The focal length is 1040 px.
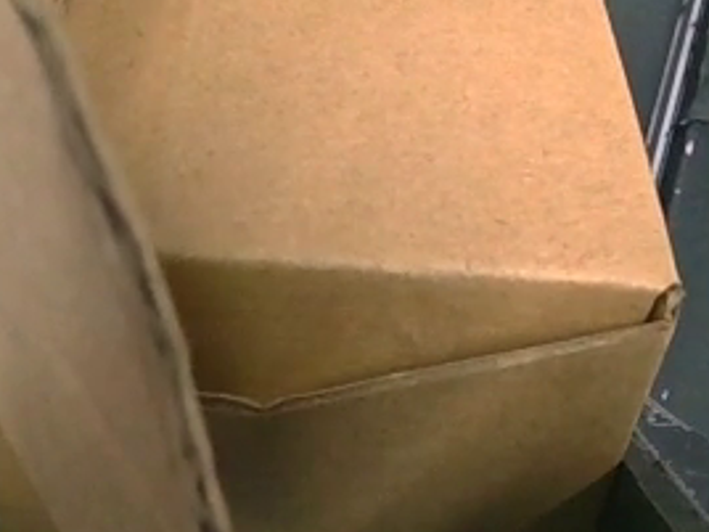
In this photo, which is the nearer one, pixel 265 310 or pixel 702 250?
pixel 265 310

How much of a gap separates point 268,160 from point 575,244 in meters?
0.027

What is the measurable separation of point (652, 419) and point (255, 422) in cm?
4.4

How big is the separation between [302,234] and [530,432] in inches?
1.13

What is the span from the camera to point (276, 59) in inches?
3.85

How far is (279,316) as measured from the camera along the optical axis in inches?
3.31

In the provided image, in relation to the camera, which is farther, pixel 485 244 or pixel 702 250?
pixel 702 250

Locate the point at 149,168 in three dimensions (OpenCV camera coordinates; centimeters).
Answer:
(-1.7, -0.8, 8.8)

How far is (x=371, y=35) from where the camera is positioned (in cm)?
10.2

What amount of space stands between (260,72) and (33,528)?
49mm

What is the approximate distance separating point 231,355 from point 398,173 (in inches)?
0.83

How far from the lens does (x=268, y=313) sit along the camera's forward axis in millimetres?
84

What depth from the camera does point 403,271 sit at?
0.273 feet

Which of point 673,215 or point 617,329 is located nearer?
point 617,329

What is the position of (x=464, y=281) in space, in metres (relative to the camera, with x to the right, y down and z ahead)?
(0.009, 0.001, 0.084)

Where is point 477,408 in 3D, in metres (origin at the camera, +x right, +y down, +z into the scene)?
(0.011, 0.012, 0.091)

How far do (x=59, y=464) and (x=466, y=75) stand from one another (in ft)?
0.168

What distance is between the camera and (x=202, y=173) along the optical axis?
0.087m

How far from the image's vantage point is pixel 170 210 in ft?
0.277

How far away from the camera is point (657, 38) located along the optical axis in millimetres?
299

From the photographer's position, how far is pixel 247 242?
83 mm
